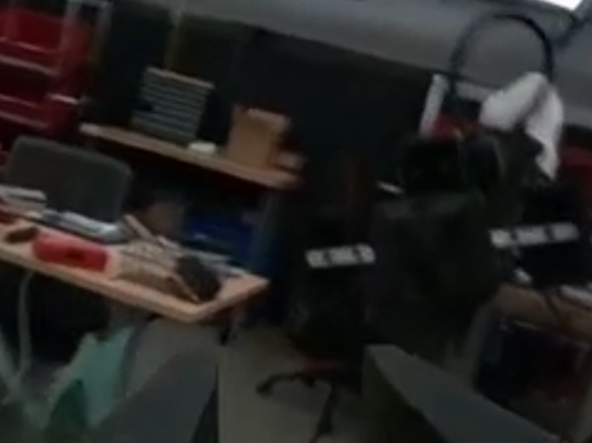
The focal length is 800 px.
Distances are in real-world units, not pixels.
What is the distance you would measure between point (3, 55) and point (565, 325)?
3.732 metres

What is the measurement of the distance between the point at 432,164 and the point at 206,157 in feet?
13.720

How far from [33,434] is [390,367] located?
0.525 metres

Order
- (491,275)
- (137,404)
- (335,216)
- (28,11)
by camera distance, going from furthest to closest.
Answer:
1. (28,11)
2. (335,216)
3. (491,275)
4. (137,404)

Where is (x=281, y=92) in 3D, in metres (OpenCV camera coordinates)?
(-0.100, -0.759, 4.798)

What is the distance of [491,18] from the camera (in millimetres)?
4778

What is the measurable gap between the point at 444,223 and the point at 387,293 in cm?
6.3

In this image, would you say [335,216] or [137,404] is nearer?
[137,404]

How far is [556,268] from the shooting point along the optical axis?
510mm

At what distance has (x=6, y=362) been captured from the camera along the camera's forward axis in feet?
1.926

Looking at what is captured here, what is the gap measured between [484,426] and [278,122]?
4717mm

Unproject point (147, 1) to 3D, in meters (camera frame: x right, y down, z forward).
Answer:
(-0.912, -1.339, 4.863)

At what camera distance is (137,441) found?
7.3cm

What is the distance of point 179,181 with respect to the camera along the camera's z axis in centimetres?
471.4

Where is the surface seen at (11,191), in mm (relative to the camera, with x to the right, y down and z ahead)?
(-959, -100, 2623)

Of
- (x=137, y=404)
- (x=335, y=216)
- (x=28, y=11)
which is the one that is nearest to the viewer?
(x=137, y=404)

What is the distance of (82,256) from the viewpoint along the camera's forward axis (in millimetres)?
2182

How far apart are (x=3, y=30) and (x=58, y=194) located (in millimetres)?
2506

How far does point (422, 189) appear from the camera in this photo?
0.554 metres

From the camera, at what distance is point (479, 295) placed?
1.661 ft

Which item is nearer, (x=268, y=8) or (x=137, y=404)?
(x=137, y=404)

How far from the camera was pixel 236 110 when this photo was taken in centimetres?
479.4

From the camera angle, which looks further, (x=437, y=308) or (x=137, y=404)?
(x=437, y=308)
